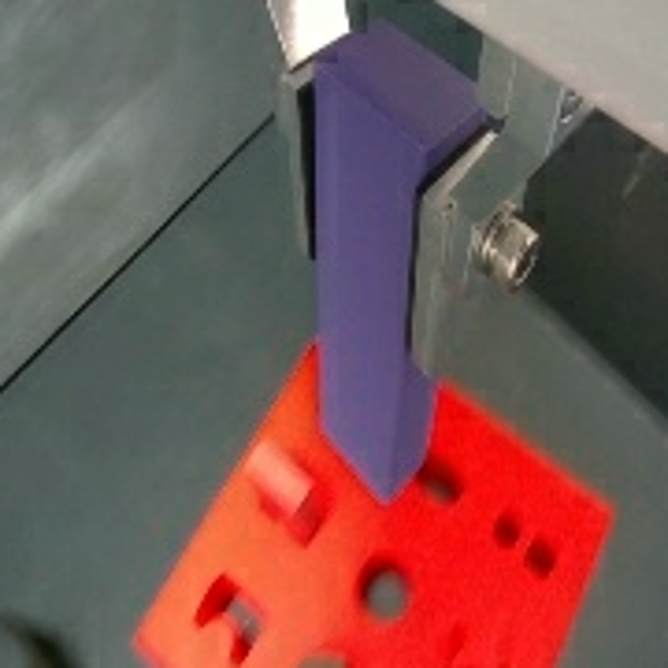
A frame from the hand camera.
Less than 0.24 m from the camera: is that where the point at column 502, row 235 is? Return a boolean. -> true
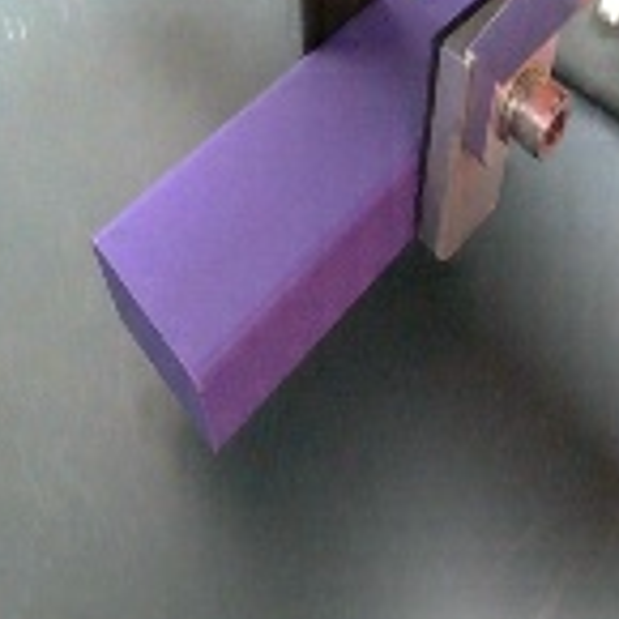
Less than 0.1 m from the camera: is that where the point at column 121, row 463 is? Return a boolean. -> false
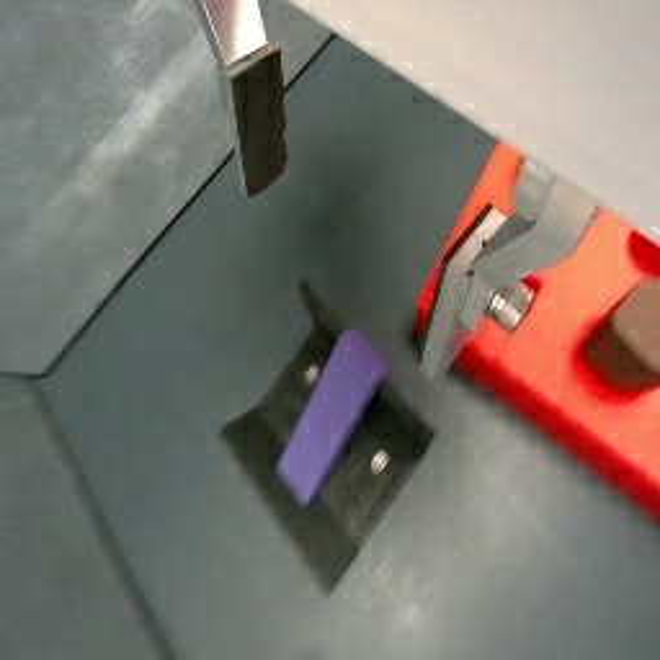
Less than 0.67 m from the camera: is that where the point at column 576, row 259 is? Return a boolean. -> true
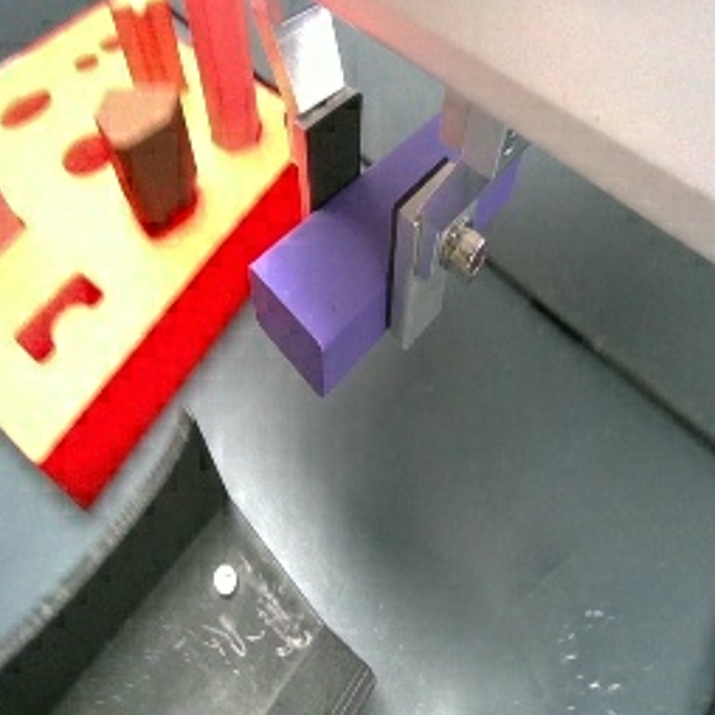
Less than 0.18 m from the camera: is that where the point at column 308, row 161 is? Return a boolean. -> true
